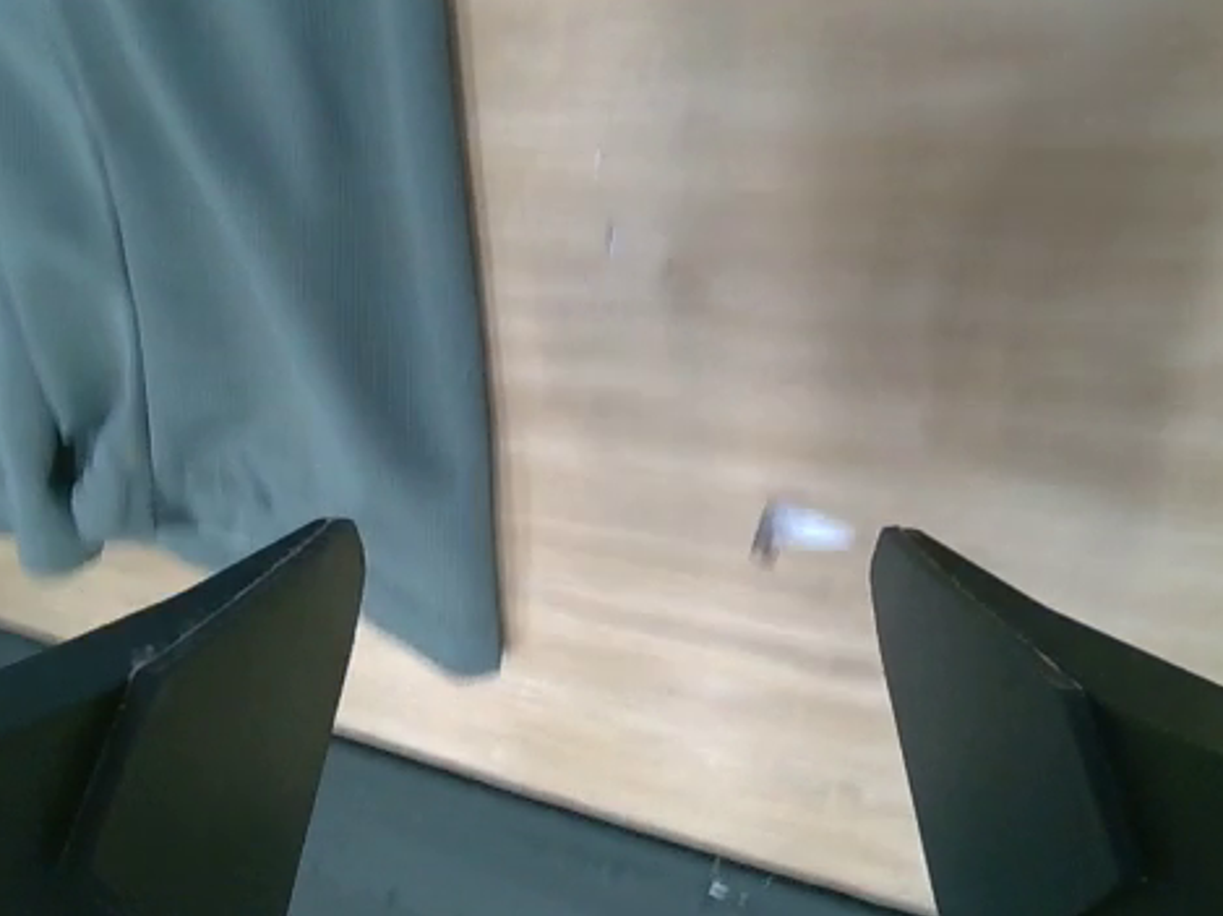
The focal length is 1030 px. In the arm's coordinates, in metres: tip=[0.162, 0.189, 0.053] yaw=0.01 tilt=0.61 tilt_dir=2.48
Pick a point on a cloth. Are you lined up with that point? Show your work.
Cloth: pixel (123, 126)
Spot straight below the gripper: (725, 428)
Gap right in the picture ≈ -0.128 m
Gap up in the picture ≈ 0.040 m
Picture right, in the arm's axes = (cos(yaw), sin(yaw)) = (cos(0.01), sin(0.01)) = (1.000, 0.010)
Picture up, in the arm's axes = (-sin(yaw), cos(yaw)) = (-0.010, 1.000)
Move = gap right · picture right + gap up · picture up = -0.128 · (1.000, 0.010) + 0.040 · (-0.010, 1.000) = (-0.128, 0.039) m
New position = tip + move = (0.162, 0.189) + (-0.128, 0.039) = (0.034, 0.228) m
Distance to move = √((-0.128)² + 0.039²) = 0.134 m
Lined up (within 0.02 m)? 0.134 ≥ 0.02, so no
